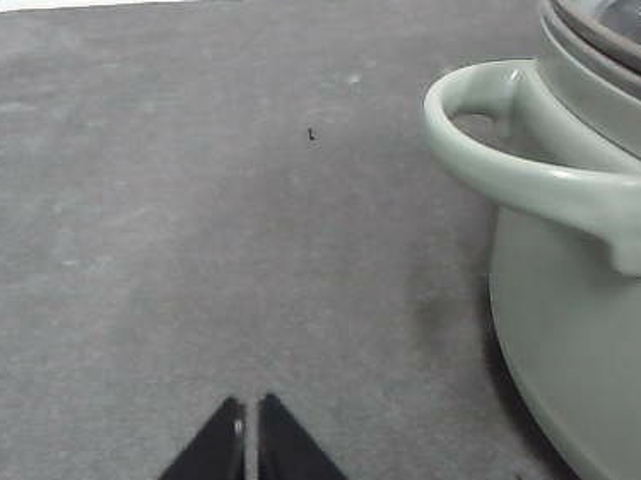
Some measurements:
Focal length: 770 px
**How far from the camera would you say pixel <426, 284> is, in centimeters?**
About 34.9 cm.

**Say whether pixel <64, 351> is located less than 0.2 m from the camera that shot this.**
No.

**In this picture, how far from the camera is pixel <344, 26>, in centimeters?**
About 64.2 cm.

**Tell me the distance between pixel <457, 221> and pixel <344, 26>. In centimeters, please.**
About 30.7 cm.

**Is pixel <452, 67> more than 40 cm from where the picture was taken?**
Yes.

